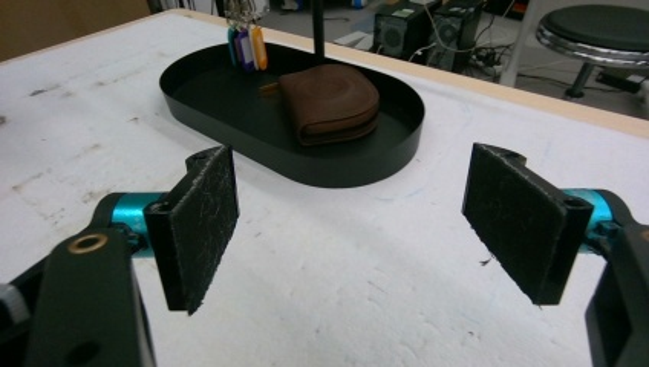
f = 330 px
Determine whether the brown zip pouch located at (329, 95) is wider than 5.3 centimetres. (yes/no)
yes
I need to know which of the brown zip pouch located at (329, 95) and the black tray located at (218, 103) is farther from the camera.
black tray
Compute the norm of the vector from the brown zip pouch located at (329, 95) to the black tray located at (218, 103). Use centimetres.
13.8
